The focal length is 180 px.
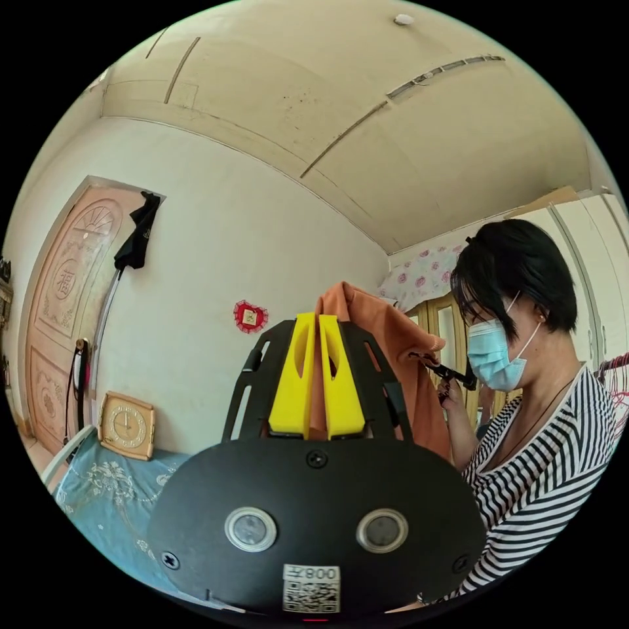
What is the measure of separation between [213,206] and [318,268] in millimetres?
1279

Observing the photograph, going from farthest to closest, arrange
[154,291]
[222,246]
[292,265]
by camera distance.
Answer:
1. [292,265]
2. [222,246]
3. [154,291]

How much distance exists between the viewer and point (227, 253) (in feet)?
4.884

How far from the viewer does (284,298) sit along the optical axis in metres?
1.801

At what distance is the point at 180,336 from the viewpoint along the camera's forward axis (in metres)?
1.208

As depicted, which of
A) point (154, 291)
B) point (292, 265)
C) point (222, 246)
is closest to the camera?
point (154, 291)

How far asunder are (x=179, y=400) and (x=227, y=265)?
1.215 metres

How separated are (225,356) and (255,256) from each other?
95.8cm

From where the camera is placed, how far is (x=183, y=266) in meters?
1.252

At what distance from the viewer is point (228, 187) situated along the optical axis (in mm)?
1469

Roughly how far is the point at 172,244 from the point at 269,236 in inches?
37.50

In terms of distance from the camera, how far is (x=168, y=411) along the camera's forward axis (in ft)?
3.529

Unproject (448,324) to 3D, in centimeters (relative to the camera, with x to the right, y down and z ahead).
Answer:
(176.9, 7.7, 210.3)

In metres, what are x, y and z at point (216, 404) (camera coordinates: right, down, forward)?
(-0.855, 0.729, 1.334)

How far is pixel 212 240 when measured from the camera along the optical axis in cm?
141.2

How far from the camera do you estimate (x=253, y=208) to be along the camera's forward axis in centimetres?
166.6

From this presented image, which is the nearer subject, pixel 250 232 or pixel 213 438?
pixel 213 438

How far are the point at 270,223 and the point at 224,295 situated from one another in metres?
0.917

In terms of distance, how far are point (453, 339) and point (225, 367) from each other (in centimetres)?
261.2

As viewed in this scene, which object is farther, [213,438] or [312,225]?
[312,225]

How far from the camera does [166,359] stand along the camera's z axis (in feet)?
3.654

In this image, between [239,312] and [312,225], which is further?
[312,225]

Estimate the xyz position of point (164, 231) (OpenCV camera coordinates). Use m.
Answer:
(-1.278, -0.729, 1.115)
